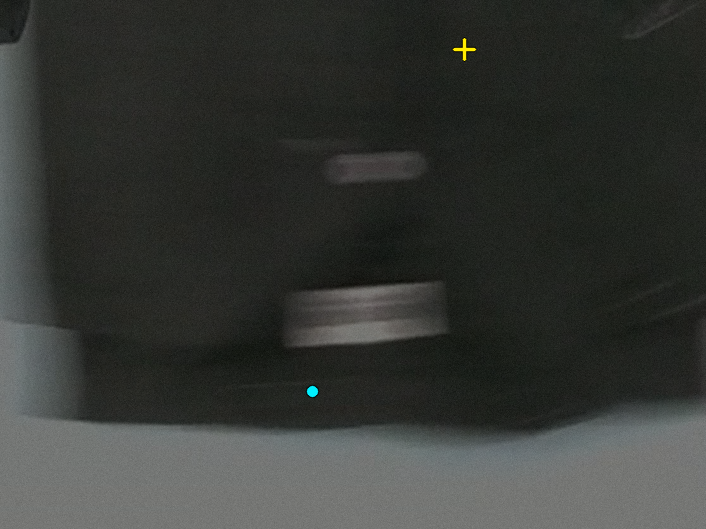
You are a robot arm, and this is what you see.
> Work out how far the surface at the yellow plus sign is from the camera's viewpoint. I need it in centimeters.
36.2 centimeters.
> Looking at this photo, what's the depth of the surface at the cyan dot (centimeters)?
38.5 centimeters.
